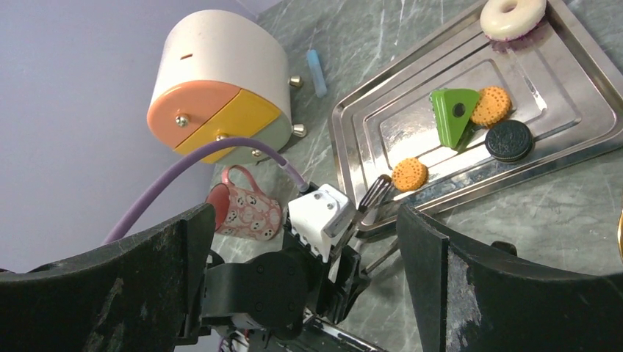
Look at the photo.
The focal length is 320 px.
You're trying to reach the orange biscuit @ 409,174. Move left or right?
right
What's the fingertip-to-target distance if the target is the pink patterned mug @ 247,210 (centimeters)? Digits only.
41.3
Measure how far the steel tray @ 559,76 is from the gripper's fingertips. [centimeters] Digits only.
36.0
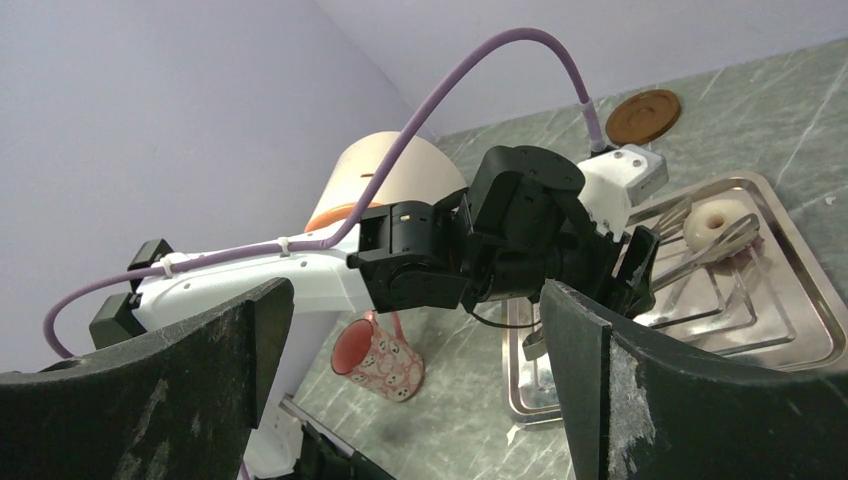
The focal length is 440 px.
You're trying to reach the steel tray @ 755,309. Move left or right?
right
